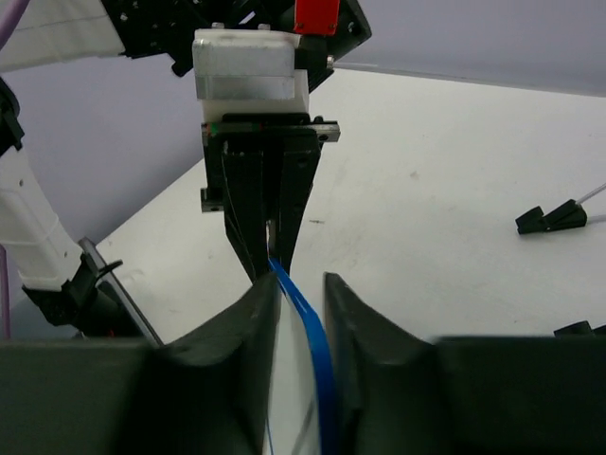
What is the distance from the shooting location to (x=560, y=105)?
57.9 centimetres

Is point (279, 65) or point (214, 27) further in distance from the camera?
point (214, 27)

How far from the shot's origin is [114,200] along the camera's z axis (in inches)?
32.13

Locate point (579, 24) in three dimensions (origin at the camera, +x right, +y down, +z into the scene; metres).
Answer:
(0.420, -0.304, 0.557)

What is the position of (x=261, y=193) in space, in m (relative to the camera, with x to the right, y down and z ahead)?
(-0.023, -0.019, 0.216)

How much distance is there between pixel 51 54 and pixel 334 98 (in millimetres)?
659

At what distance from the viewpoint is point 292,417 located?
0.392m

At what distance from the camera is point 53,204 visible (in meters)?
0.739

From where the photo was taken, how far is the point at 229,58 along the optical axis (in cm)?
14.8

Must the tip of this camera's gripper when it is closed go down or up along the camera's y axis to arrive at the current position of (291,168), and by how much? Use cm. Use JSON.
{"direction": "up", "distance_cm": 5.1}

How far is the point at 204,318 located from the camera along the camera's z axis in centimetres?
54.2

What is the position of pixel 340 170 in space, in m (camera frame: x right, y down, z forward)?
(0.070, -0.099, 0.662)

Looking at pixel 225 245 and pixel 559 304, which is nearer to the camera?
pixel 559 304

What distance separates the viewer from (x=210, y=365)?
54 mm

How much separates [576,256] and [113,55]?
48.9cm

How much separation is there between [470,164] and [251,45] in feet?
1.639

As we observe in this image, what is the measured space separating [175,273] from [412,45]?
67.2 cm

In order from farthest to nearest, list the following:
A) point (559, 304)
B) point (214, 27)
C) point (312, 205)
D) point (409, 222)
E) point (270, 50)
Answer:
point (312, 205) > point (409, 222) > point (559, 304) > point (214, 27) > point (270, 50)

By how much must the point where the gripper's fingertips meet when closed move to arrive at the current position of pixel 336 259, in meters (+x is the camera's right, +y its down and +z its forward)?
(0.053, 0.028, 0.381)

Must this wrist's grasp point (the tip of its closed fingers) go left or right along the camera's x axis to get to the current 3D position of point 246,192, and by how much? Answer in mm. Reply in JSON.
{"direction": "left", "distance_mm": 28}

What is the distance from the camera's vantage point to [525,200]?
48.5 cm

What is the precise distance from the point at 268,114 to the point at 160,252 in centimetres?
54.8

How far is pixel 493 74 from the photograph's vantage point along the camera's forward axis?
70.9cm

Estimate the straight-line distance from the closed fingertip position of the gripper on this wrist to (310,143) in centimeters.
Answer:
8.6

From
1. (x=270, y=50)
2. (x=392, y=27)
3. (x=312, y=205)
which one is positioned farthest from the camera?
(x=392, y=27)

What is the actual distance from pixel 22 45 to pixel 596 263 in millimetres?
561
